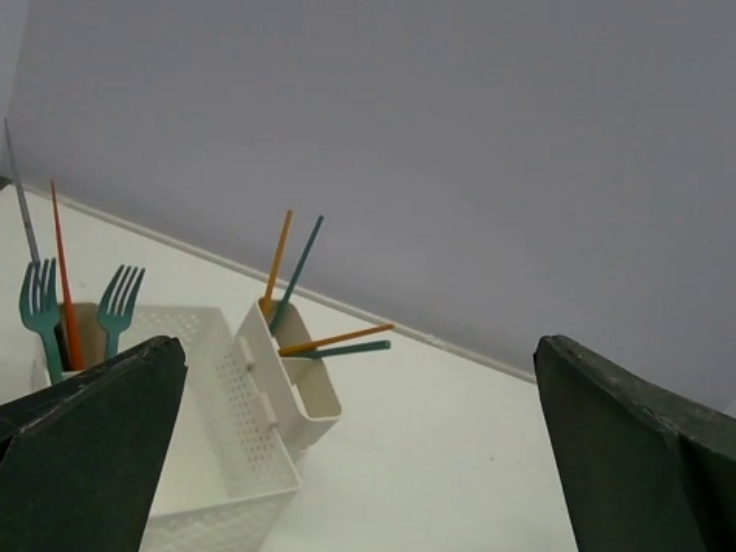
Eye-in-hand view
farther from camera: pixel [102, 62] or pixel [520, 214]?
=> Pixel [520, 214]
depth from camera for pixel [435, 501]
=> 63.6 centimetres
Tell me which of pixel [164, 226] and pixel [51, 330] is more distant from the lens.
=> Pixel [164, 226]
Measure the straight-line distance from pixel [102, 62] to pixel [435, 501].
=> 59.8 centimetres
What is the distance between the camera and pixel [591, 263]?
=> 84.9 centimetres
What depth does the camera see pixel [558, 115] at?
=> 71.9 centimetres
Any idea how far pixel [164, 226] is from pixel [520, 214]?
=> 46.6 centimetres
